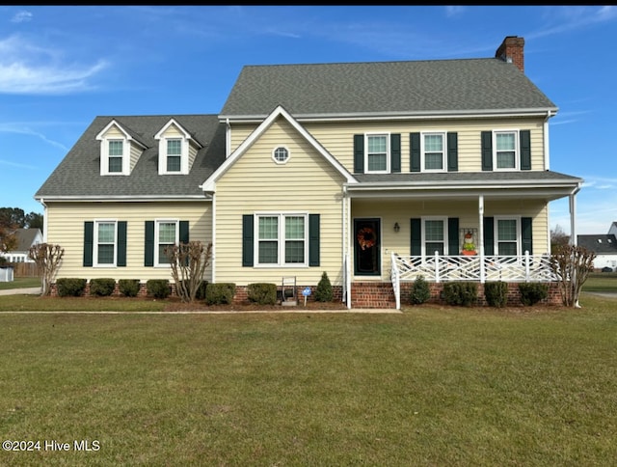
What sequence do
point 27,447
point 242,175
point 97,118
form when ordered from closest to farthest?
point 27,447
point 242,175
point 97,118

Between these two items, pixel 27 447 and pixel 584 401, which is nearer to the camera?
pixel 27 447

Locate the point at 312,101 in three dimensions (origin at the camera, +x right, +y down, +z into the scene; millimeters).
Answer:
(174, -5273, 17750)

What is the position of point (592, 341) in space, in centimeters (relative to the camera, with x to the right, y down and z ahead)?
(556, 211, 868)

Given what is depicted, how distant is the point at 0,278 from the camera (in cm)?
3375

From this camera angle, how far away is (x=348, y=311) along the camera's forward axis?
12.7 m

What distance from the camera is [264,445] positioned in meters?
4.00

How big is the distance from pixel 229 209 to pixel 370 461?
12108mm

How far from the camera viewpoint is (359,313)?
12.4m

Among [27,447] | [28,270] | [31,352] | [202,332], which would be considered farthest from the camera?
[28,270]

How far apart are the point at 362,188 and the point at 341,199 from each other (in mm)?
783

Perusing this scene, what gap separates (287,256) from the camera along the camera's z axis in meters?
14.9

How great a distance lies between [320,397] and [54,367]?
422cm

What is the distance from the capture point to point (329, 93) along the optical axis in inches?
724

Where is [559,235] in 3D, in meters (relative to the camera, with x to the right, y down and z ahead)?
(41.63, 0.40, 73.44)

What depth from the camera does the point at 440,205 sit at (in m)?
16.4

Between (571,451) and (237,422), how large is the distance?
311 centimetres

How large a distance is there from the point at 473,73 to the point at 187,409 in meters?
18.6

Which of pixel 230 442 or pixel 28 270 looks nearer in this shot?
pixel 230 442

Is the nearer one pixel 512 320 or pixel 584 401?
pixel 584 401

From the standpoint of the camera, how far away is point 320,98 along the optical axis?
707 inches

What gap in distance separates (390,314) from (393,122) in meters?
8.07

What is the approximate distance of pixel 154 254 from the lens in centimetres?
1686
